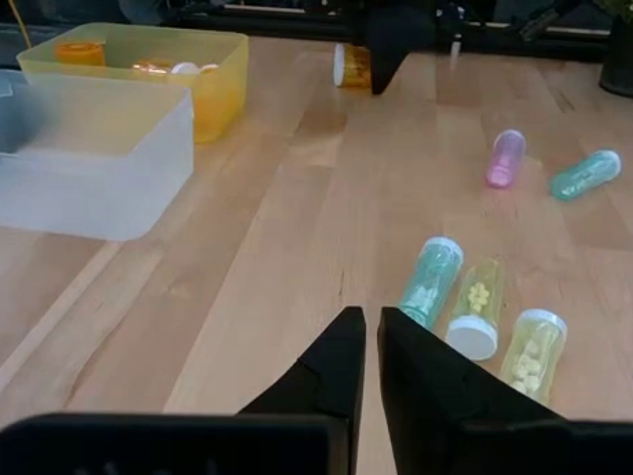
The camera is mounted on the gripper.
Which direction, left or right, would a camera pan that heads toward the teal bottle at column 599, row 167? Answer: right
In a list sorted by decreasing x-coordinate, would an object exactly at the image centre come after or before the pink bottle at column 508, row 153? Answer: after
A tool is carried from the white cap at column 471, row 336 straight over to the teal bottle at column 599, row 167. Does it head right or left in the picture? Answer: right
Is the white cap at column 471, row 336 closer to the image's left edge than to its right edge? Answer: no
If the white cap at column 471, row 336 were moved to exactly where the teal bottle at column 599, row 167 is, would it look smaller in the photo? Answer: yes
